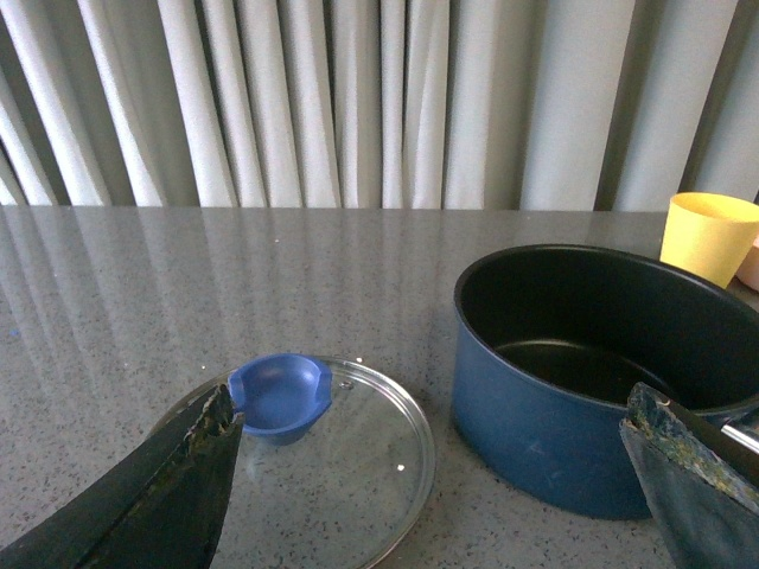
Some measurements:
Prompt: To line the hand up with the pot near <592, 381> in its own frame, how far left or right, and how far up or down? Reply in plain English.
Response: To line the gripper up with the pot near <592, 381> in its own frame, it should move 5.7 inches right and 6.2 inches down.

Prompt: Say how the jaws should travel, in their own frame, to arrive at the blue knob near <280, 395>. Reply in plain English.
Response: Shift 2.5 inches left, 4.5 inches down and 4.8 inches forward.

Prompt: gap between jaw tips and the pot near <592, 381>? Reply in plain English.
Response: I estimate 11.1 inches.

